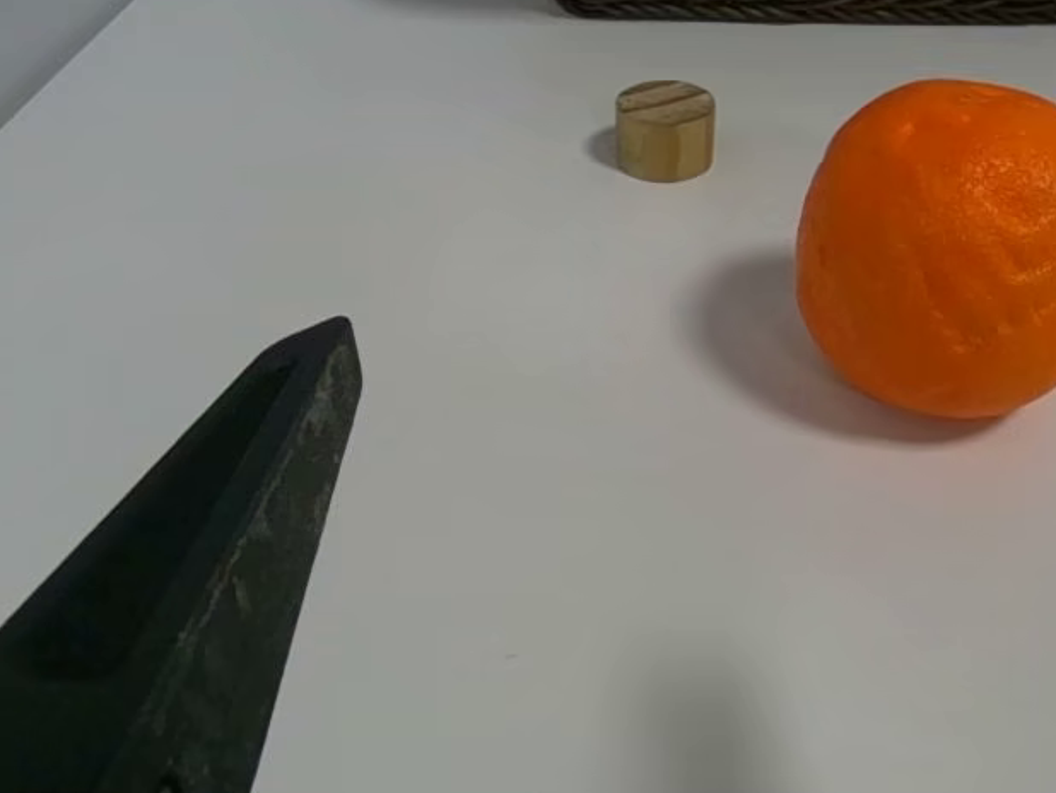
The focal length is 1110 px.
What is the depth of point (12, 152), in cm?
37.0
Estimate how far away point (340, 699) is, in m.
0.213
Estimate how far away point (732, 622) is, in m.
0.227
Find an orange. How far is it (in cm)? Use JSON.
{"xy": [961, 248], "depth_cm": 22.8}
